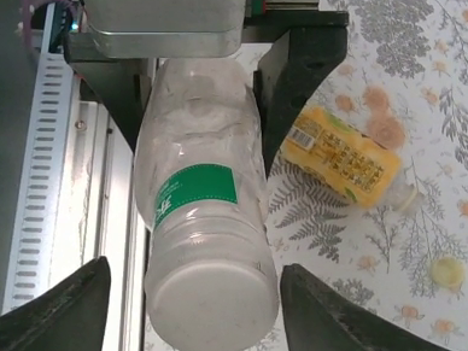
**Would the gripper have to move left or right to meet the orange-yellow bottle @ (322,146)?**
right

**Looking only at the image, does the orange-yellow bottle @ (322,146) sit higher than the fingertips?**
yes

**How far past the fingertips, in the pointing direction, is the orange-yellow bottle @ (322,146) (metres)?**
0.259 metres

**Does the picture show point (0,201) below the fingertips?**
no

